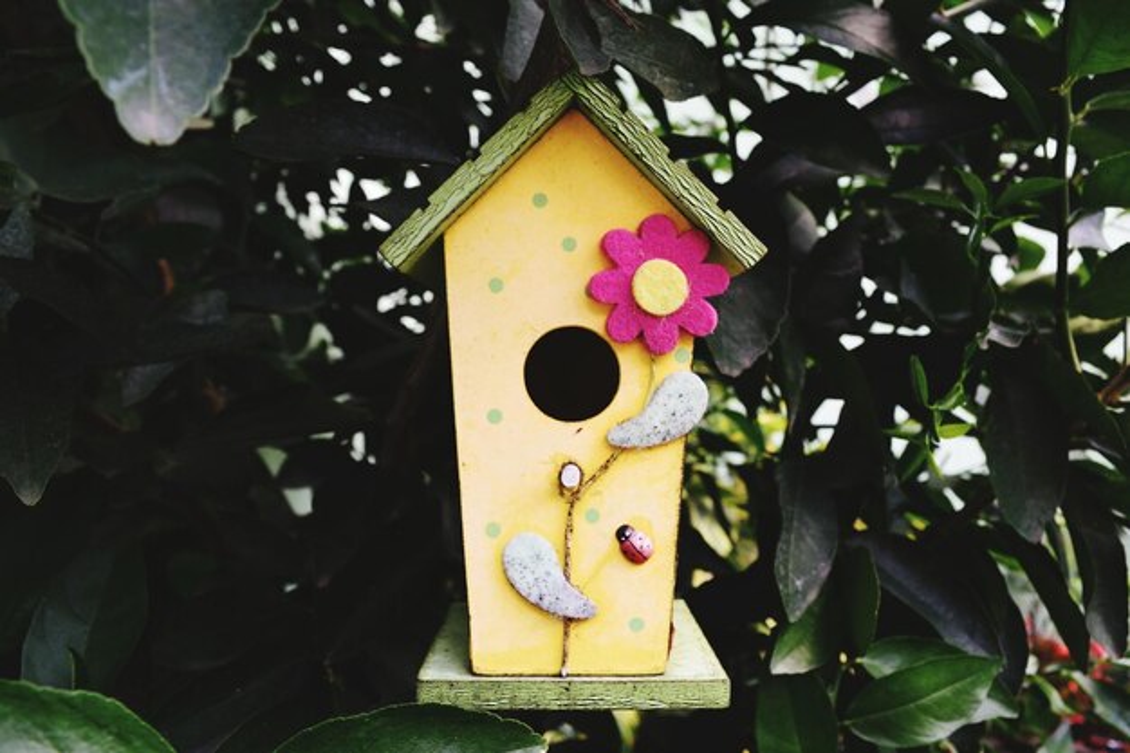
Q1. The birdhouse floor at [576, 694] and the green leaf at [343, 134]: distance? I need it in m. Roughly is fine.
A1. 0.20 m.

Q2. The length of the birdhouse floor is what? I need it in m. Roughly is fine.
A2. 0.10 m.

